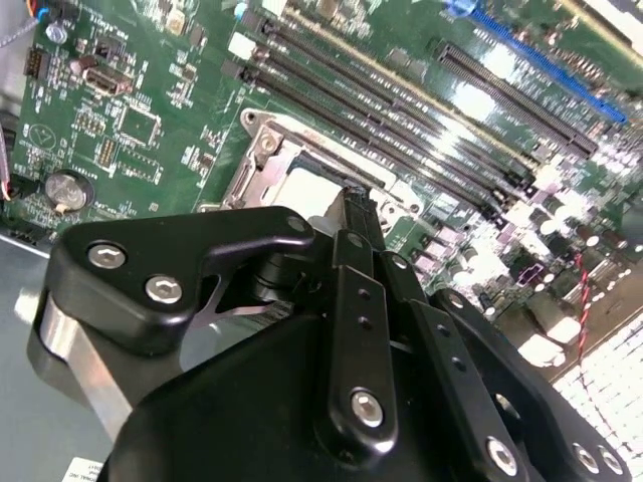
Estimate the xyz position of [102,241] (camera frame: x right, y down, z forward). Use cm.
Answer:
(-4.1, 0.1, 7.4)

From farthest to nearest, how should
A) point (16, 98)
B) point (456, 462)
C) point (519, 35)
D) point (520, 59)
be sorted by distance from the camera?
point (16, 98) → point (520, 59) → point (519, 35) → point (456, 462)

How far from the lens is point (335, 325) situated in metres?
0.078

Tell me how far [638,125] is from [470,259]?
9.9 cm

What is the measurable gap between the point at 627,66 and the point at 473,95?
68 millimetres

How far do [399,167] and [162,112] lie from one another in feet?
0.380

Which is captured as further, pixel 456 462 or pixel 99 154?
pixel 99 154

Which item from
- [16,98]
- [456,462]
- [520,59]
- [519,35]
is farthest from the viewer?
[16,98]

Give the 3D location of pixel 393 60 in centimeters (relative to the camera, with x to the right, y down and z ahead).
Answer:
(3.2, -7.7, 17.2)

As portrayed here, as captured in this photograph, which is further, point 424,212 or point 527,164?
point 424,212

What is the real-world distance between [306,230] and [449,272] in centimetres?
13.8

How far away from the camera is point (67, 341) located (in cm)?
7.3

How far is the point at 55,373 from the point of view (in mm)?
78

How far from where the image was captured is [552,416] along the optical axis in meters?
0.085

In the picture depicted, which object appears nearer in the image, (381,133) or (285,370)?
(285,370)

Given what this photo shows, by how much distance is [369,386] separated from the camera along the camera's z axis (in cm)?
6.7

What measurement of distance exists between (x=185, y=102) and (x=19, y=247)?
0.407 feet

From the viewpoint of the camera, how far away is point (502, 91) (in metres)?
0.171

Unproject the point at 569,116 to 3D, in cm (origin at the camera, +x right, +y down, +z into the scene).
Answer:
(11.7, -5.7, 18.5)

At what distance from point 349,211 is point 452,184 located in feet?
0.271

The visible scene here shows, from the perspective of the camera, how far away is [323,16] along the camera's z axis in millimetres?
163

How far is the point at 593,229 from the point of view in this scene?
0.214m

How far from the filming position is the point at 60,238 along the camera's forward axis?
0.232 feet
